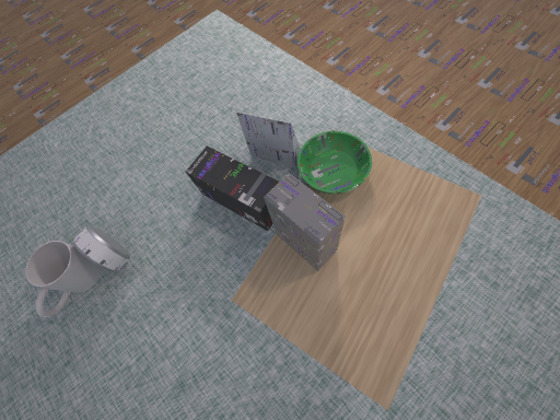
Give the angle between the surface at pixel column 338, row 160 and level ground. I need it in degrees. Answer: 0
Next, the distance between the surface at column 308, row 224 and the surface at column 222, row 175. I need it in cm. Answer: 19.3
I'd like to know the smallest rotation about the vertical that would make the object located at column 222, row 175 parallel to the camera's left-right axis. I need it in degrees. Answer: 32
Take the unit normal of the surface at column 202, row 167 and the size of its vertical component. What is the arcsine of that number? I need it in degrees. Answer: 90
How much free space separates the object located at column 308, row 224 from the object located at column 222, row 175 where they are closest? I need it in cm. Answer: 1.8
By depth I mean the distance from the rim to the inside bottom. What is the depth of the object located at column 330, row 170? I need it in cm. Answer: 3.0
